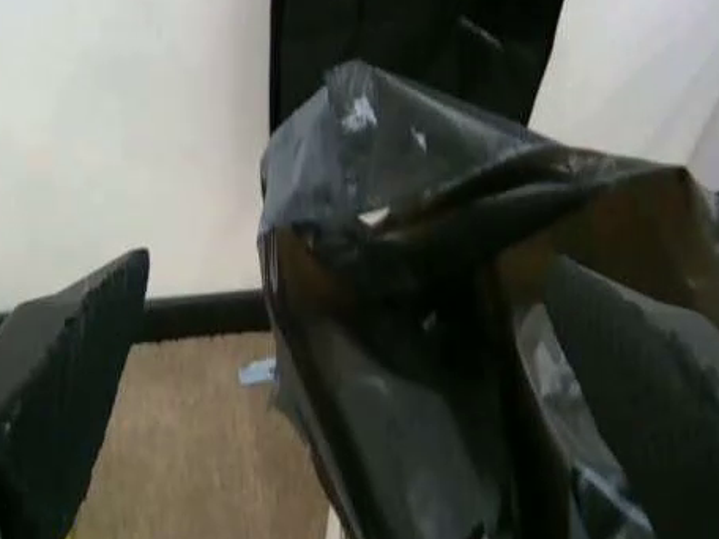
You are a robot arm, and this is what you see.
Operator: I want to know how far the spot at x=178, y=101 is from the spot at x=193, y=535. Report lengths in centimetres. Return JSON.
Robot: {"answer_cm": 32.6}
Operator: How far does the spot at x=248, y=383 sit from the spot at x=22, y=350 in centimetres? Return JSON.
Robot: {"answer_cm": 55.6}
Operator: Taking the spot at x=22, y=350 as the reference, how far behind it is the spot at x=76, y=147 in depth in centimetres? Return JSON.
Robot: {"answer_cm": 39.9}
